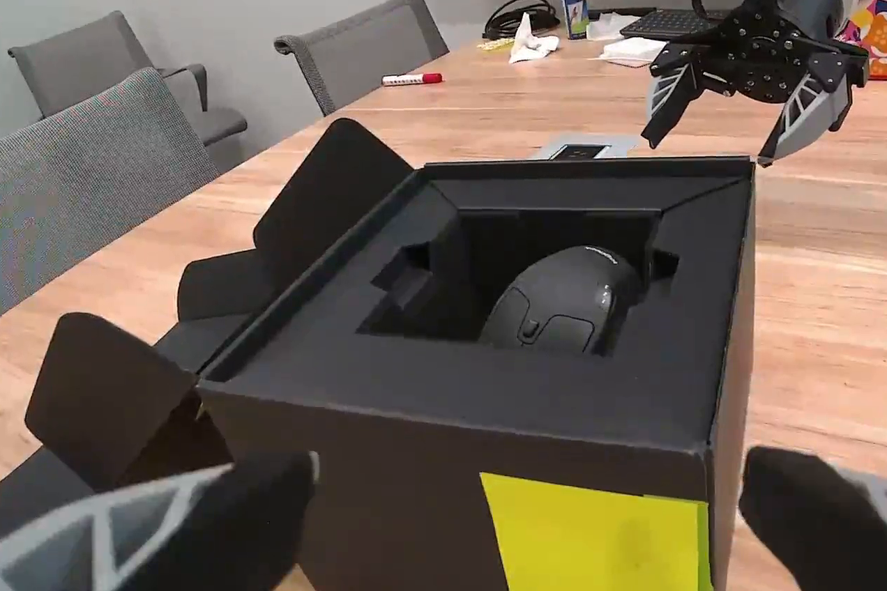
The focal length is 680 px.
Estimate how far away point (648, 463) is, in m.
0.21
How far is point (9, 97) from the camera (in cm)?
208.9
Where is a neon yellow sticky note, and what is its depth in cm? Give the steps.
Position in the image: (590, 555)
Edge pixels: (499, 546), (710, 575)
Span in the image = √((710 - 499)² + (575 - 546)²) = 213 px
True span ≈ 7.9 cm
Distance = focal length × true span / span in the image = 680 × 7.9 / 213 = 25.2 cm
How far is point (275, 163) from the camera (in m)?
1.01
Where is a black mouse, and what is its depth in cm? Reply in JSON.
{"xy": [565, 301], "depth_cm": 33.0}
